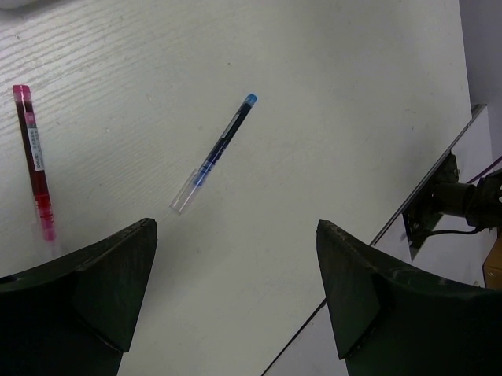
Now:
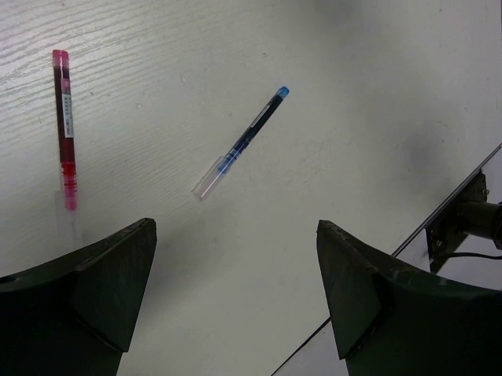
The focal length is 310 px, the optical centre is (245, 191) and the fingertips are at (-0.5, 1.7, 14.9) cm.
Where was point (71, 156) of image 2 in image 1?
[44, 189]
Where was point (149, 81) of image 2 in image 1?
[115, 104]
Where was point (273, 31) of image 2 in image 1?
[236, 40]
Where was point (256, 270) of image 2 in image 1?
[241, 272]
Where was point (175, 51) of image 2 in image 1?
[139, 71]
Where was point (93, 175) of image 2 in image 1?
[68, 204]
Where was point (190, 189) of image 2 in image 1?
[167, 205]
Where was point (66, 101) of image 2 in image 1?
[32, 135]
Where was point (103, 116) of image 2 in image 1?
[72, 144]
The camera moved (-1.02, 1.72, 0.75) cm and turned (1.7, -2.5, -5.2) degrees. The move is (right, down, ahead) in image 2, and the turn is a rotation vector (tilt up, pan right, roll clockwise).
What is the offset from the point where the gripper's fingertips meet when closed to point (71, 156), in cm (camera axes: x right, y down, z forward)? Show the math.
Same point in image 1: (44, 189)
Lens distortion: small
Without the rotation = (44, 189) rotated by (-1.7, 2.5, 5.2) degrees = (63, 181)
Shift in y = 181 − 156 = 25 px
Pixels from centre = 181 − 191 = -10 px
Depth = (focal length × move down − pixels from centre × move ahead) / shift = (310 × 1.72 − (-10) × 0.75) / 25 = (533.2 − (-7.5)) / 25 = 540.7 / 25 = 21.6 cm
Right of the camera ≈ -12.3 cm
Down from the camera ≈ -2.5 cm
Offset = (right, down, depth) − fingertips = (-12.3, -2.5, 21.6) − (-0.5, 1.7, 14.9) = (-11.8, -4.2, 6.7) cm
Between the fingers? no
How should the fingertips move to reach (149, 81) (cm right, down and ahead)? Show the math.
Same point in image 1: (115, 104)
Lens distortion: small
Without the rotation = (115, 104) rotated by (-1.7, 2.5, 5.2) degrees = (139, 105)
Shift in y = 105 − 81 = 24 px
Pixels from centre = 105 − 191 = -86 px
Depth = (focal length × move down − pixels from centre × move ahead) / shift = (310 × 1.72 − (-86) × 0.75) / 24 = (533.2 − (-64.5)) / 24 = 597.7 / 24 = 24.9 cm
Right of the camera = (x − centre x) × depth / focal length = (149 − 245) × 24.9 / 310 = -7.7 cm
Down from the camera = (y − centre y) × depth / focal length = (81 − 191) × 24.9 / 310 = -8.8 cm
Offset = (right, down, depth) − fingertips = (-7.7, -8.8, 24.9) − (-0.5, 1.7, 14.9) = (-7.2, -10.5, 10.0) cm
Between the fingers? no
